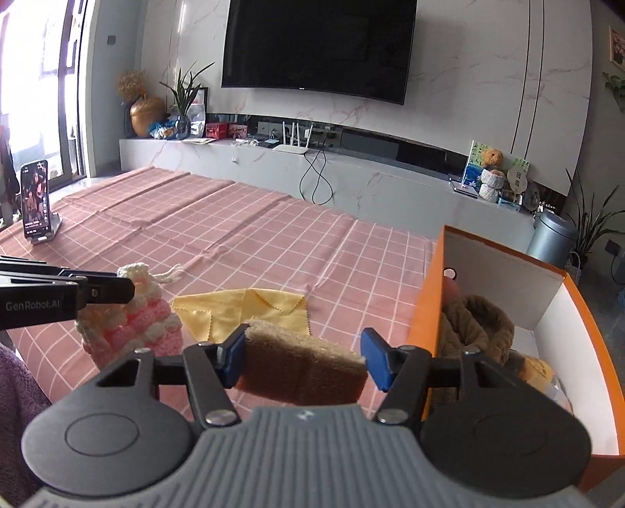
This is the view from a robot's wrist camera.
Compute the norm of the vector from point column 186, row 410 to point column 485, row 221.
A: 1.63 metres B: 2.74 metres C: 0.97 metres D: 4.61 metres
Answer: A
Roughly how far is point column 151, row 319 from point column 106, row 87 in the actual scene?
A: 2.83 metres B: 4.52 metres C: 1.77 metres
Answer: A
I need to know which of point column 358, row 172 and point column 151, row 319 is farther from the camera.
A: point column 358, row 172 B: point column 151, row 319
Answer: A
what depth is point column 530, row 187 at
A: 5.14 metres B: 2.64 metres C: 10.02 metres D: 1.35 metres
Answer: D
